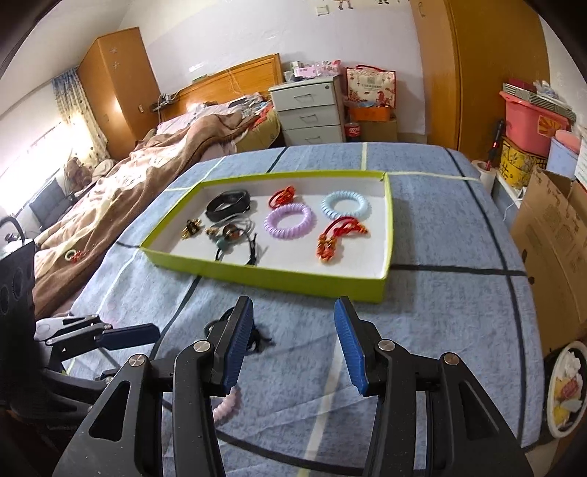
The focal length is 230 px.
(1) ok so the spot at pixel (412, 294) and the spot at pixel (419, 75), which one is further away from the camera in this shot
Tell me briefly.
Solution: The spot at pixel (419, 75), it's more distant.
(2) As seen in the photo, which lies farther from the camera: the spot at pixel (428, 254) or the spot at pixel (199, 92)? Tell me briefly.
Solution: The spot at pixel (199, 92) is more distant.
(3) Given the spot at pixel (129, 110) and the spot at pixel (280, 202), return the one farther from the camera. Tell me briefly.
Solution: That's the spot at pixel (129, 110).
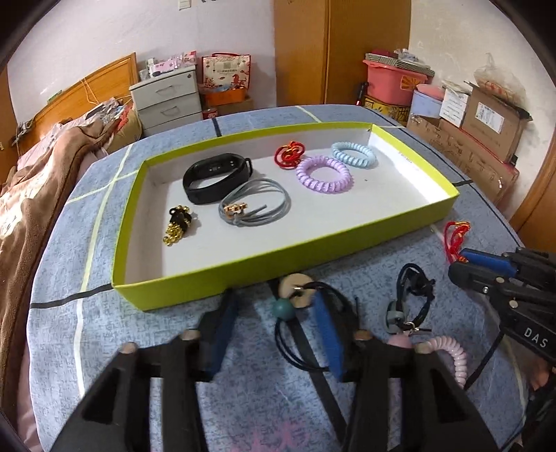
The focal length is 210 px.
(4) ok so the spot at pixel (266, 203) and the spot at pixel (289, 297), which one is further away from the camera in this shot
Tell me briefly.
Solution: The spot at pixel (266, 203), it's more distant.
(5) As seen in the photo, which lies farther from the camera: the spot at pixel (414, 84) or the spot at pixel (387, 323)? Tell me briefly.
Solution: The spot at pixel (414, 84) is more distant.
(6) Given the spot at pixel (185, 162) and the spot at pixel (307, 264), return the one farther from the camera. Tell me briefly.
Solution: That's the spot at pixel (185, 162).
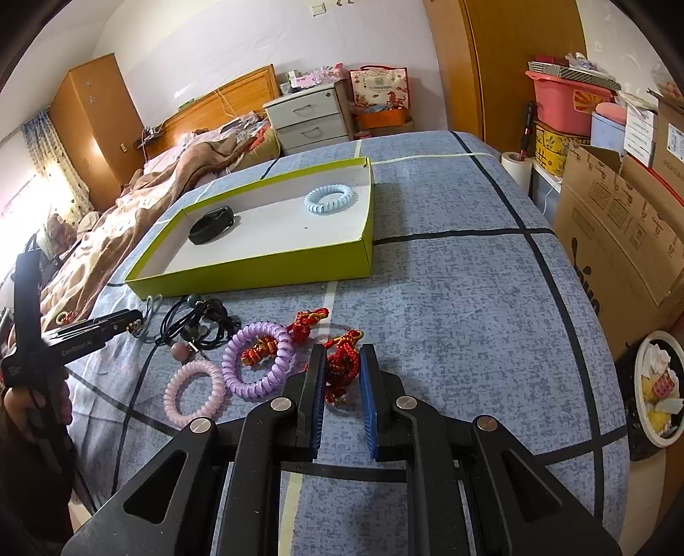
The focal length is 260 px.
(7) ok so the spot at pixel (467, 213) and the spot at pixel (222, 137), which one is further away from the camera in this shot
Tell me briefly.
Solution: The spot at pixel (222, 137), it's more distant.
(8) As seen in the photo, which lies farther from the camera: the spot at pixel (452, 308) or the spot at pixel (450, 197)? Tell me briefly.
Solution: The spot at pixel (450, 197) is more distant.
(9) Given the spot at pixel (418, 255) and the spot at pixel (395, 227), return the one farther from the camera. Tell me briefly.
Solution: That's the spot at pixel (395, 227).
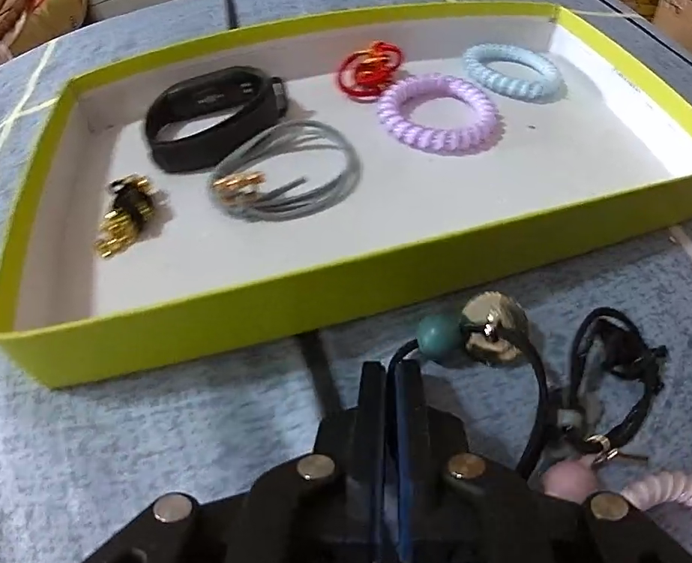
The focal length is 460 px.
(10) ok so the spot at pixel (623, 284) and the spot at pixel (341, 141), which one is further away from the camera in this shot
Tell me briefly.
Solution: The spot at pixel (341, 141), it's more distant.
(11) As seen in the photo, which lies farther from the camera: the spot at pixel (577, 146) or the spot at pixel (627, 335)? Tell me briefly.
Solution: The spot at pixel (577, 146) is more distant.
